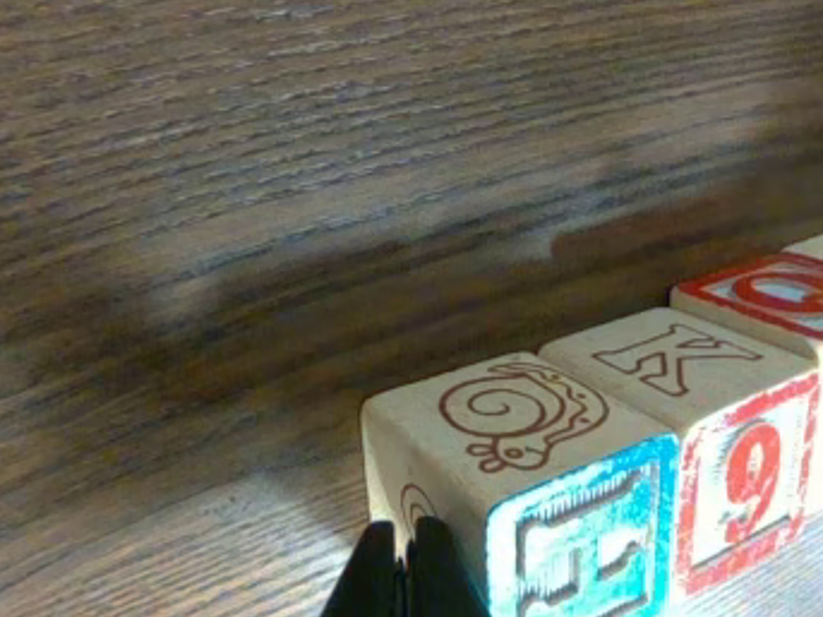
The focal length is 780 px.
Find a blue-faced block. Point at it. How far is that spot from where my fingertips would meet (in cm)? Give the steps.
Where the fingertips would meet: at (405, 561), depth ≈ 9.5 cm
Blue-faced block: at (509, 452), depth ≈ 9.6 cm
Forward = object depth − fingertip depth = 9.6 − 9.5 = 0.1 cm
Right of the fingertips ≈ 1.3 cm
Down from the fingertips ≈ -1.3 cm
Distance = √(forward² + right² + down²) = √(0.1² + 1.3² + (-1.3)²) = 1.8 cm
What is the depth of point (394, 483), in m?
0.106
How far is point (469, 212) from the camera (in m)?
0.111
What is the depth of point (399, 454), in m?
0.103
